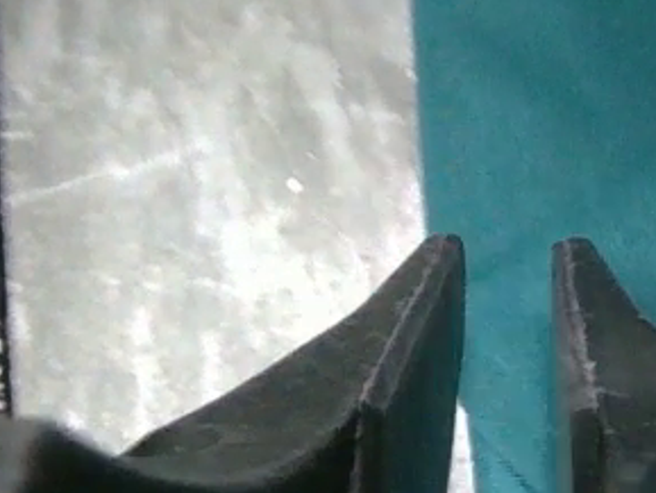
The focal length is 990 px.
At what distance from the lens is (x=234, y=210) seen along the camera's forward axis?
23.1cm

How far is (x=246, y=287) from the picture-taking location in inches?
8.92

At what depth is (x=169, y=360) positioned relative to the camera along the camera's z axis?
234 mm

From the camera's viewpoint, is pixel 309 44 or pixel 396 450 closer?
pixel 396 450

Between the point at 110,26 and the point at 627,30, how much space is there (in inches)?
5.69

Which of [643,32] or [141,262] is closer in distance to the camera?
[643,32]

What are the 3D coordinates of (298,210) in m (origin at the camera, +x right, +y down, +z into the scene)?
(-0.006, -0.008, 0.223)

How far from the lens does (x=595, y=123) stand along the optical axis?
16.5 centimetres

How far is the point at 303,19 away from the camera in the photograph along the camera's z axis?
9.05 inches

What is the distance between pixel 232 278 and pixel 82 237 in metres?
0.045

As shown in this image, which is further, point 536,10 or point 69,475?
point 536,10

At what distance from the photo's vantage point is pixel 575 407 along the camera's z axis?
8.2 centimetres

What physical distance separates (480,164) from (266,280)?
0.065 meters

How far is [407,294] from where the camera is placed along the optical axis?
11.8 cm

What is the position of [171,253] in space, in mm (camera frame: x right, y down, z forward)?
(-34, 1, 238)

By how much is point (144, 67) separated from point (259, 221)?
5.4 cm

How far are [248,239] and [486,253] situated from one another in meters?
0.069

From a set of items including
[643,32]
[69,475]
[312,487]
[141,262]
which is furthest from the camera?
[141,262]

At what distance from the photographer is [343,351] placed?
0.333 feet

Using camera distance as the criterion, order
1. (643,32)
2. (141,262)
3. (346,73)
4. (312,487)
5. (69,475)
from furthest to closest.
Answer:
(141,262), (346,73), (643,32), (312,487), (69,475)

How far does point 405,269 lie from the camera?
0.131 meters

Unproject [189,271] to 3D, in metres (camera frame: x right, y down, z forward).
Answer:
(-0.030, 0.005, 0.235)
